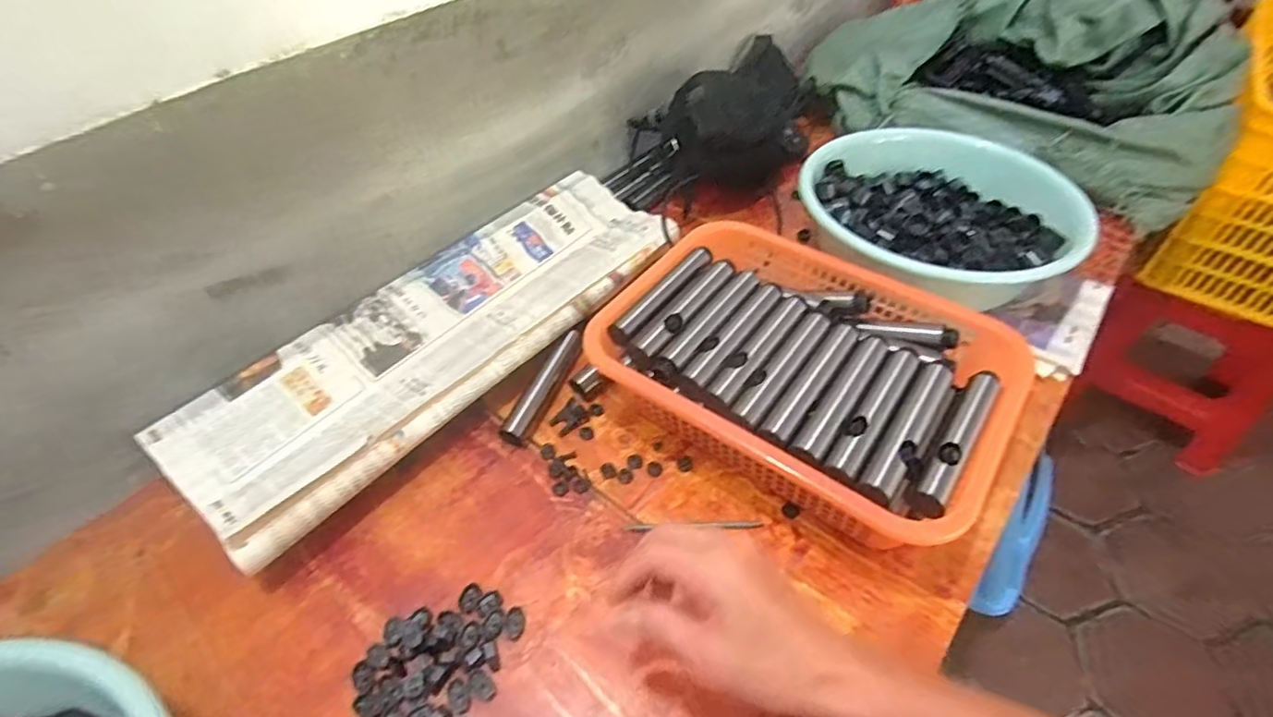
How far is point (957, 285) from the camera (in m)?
0.646
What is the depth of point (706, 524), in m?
0.508
